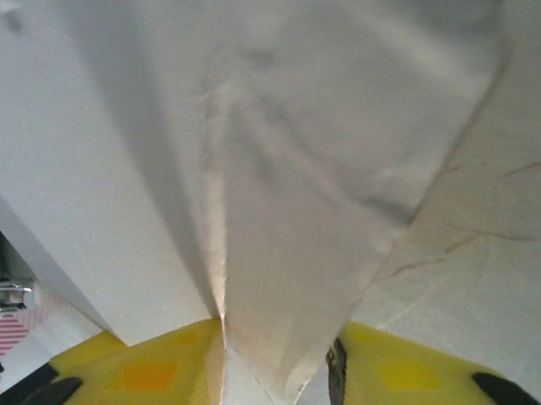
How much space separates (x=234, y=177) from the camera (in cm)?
11.3

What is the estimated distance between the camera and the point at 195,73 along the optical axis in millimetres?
97

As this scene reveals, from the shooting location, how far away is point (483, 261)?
0.086m

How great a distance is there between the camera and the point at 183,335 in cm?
8.1

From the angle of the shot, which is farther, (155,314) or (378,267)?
(155,314)

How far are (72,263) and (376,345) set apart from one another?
0.784ft

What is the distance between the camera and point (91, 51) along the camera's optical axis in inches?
4.54

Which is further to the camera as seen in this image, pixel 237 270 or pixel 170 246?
pixel 170 246

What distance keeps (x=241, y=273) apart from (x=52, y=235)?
0.169 m

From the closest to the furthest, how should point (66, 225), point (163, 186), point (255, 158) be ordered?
1. point (255, 158)
2. point (163, 186)
3. point (66, 225)

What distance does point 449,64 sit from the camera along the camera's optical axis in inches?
2.58

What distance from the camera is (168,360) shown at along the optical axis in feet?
0.232

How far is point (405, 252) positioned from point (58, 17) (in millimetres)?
128

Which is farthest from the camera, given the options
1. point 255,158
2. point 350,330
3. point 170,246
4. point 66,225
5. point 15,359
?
point 15,359

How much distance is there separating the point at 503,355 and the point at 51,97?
0.179 m

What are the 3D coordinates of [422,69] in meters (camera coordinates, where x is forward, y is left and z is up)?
(0.068, -0.029, 0.025)

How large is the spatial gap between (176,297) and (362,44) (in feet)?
0.520

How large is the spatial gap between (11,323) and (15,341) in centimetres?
3.0

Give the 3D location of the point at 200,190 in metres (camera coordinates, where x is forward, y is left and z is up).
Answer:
(0.125, 0.024, 0.004)

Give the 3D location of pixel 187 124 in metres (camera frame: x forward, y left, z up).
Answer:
(0.110, 0.025, 0.024)

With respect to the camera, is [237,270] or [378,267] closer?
[378,267]

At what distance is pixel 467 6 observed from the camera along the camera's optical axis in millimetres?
60

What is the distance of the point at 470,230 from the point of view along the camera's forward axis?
0.273 ft
